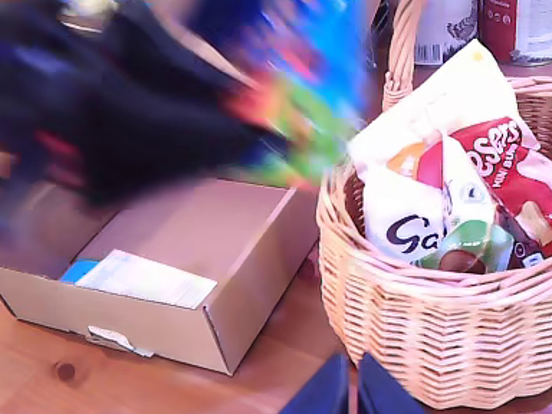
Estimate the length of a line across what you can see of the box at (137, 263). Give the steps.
Physical size ≈ 21.4 cm
Opposite edges: (4, 244), (288, 285)
Apparent size = √((288 - 4)² + (285 - 244)²) = 287 px
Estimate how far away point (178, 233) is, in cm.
55.5
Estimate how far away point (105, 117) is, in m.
0.236
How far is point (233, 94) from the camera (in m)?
0.270
